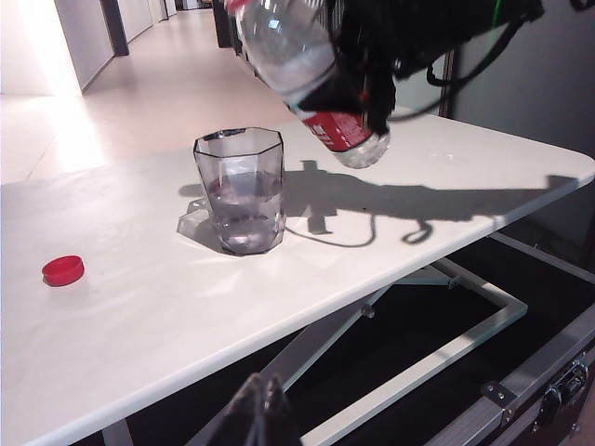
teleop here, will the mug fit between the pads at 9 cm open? yes
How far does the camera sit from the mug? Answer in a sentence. Seen from the camera, the mug lies at a depth of 37.0 cm.
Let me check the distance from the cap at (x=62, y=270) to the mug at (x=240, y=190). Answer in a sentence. The direct distance between the cap and the mug works out to 17.4 cm.
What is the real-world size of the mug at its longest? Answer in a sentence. The physical length of the mug comes to roughly 12.4 cm.
